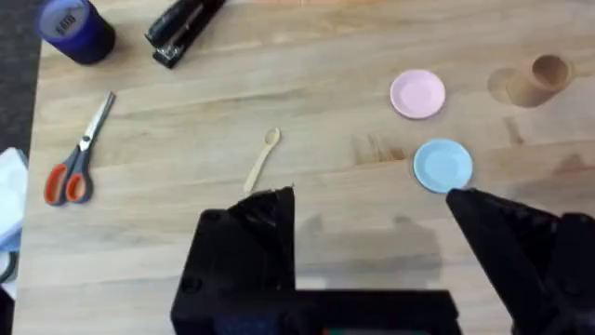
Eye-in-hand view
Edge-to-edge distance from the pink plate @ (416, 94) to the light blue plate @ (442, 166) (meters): 0.035
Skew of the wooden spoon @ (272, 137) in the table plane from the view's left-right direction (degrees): 62
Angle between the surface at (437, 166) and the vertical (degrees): 89
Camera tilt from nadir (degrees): 16
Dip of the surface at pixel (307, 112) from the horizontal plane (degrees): 0
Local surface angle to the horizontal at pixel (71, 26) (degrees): 2
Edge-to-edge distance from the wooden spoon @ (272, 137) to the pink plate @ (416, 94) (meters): 0.176
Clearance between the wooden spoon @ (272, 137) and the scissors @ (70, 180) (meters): 0.250
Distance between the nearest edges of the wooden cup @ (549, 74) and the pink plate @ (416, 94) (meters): 0.082
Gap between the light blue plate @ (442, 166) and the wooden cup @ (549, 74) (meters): 0.099
